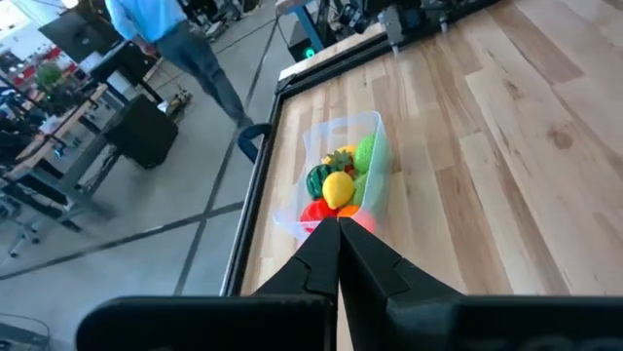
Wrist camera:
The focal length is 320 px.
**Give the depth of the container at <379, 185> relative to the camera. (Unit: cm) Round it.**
About 43 centimetres.

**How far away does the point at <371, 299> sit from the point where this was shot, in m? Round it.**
About 0.07 metres.

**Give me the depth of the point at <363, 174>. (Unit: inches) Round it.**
About 18 inches.

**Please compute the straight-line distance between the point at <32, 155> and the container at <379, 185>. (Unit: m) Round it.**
About 3.01 metres.

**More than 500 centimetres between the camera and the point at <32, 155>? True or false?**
False.

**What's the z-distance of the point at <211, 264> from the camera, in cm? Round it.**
About 168 centimetres.

